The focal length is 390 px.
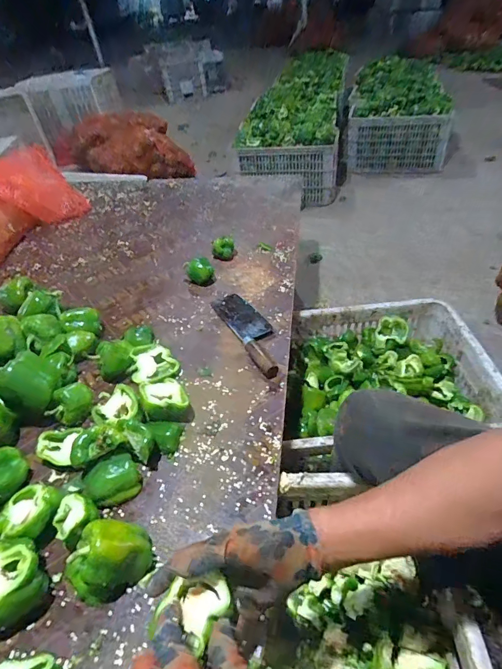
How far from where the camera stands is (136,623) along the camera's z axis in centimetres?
40.6

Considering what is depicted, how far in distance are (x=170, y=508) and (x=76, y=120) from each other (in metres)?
2.328

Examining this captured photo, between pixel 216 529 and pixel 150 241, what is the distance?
705 mm

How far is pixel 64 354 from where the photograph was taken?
0.657 meters

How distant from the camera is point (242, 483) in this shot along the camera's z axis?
0.513 meters

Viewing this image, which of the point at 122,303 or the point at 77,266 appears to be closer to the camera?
the point at 122,303

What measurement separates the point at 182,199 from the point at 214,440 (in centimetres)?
75.3

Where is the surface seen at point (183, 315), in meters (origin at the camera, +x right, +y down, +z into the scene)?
(-0.133, -0.037, 0.767)

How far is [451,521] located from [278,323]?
0.464m

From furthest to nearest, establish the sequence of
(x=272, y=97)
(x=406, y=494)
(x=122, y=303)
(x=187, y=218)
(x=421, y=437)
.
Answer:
(x=272, y=97) > (x=187, y=218) > (x=122, y=303) > (x=421, y=437) > (x=406, y=494)

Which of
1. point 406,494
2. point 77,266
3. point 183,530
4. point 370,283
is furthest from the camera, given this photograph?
point 370,283

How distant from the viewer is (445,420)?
445 mm

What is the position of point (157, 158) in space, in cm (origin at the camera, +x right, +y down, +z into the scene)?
(-48.2, -90.4, 200.8)

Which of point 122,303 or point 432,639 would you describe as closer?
point 432,639

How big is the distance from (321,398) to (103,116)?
2.153m

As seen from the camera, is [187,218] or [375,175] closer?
[187,218]

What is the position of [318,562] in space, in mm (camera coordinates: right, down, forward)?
(59, 200, 341)

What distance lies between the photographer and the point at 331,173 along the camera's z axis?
1869 mm

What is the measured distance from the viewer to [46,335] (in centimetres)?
68.3

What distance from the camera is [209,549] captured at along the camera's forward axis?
34.0 cm

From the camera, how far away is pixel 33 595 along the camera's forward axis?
40.4 cm

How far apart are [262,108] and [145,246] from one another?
5.367 feet

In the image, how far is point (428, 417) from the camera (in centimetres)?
45.0
